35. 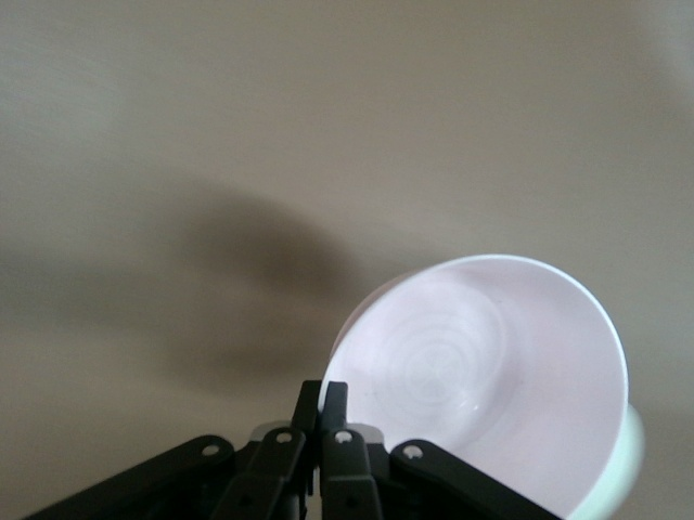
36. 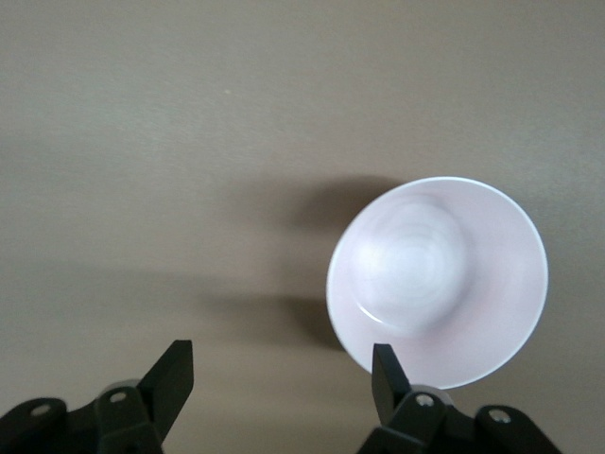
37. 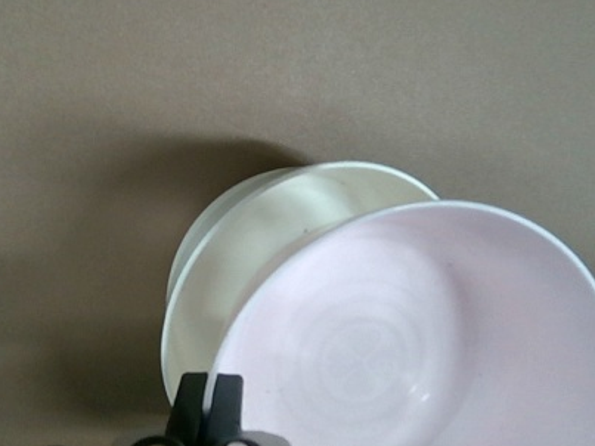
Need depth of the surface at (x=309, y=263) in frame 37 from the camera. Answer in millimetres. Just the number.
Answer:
180
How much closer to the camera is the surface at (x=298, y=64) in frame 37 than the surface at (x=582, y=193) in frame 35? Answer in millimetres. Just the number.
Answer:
105
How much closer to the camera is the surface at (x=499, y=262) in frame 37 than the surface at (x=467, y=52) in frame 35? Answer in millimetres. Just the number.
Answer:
103
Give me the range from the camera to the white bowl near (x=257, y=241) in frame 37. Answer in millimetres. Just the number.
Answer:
203
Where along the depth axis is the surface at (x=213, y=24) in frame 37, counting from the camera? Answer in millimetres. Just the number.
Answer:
197
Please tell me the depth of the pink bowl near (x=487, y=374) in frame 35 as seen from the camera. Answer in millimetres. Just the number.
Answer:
184
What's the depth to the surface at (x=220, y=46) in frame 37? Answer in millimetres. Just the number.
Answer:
200
